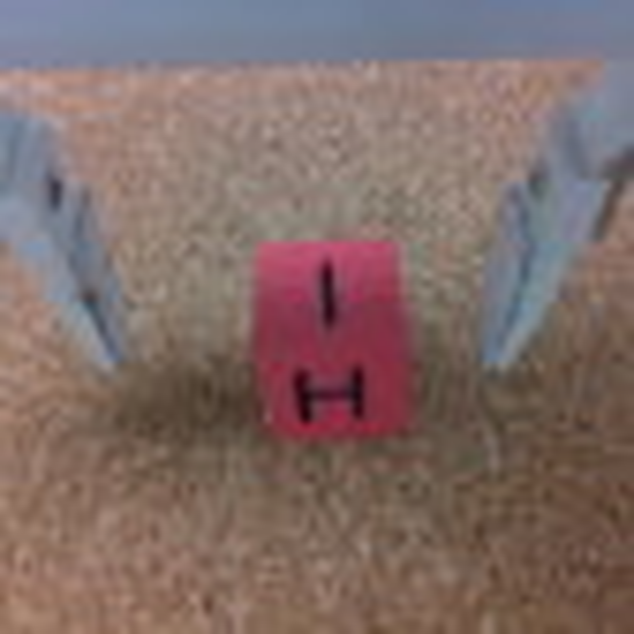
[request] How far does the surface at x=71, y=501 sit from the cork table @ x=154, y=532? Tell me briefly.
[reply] The surface at x=71, y=501 lies at a distance from the cork table @ x=154, y=532 of about 0.023 m.
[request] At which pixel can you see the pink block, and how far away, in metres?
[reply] x=335, y=343, 0.162 m
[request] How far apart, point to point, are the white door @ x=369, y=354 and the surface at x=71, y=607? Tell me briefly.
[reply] I'd need a view that shows the white door, and this one doesn't.
